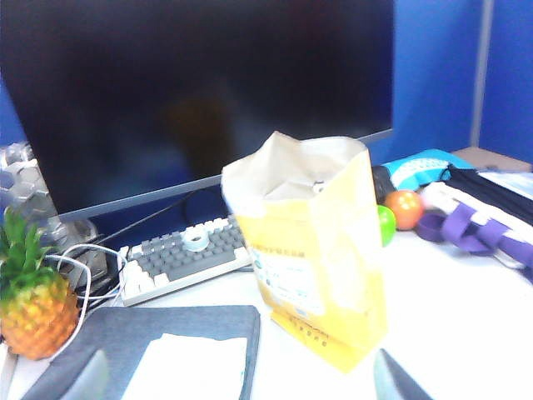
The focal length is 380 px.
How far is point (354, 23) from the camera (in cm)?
64.2
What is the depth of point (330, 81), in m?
0.665
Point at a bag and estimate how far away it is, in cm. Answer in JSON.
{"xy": [321, 259], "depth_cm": 37.3}
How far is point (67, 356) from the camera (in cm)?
52.2
